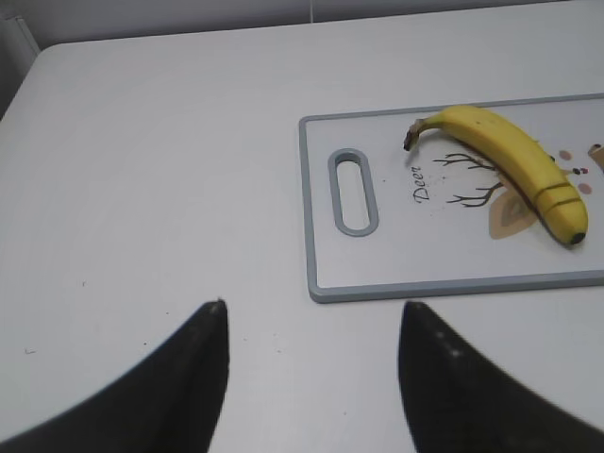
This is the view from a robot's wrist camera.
Between the banana @ 515,162 and the spot at 293,379, what's the distance?
A: 0.268 m B: 0.424 m C: 0.169 m D: 0.673 m
A
How far back from the spot at 384,351 is the banana @ 515,162 along the optical axis?
A: 0.070 m B: 0.035 m
A
Do you think the spot at 293,379 or the spot at 271,152 is closer to the camera?
A: the spot at 271,152 B: the spot at 293,379
B
Please tell me the depth of the spot at 21,174 as seen from the camera.
A: 0.816 m B: 0.495 m
B
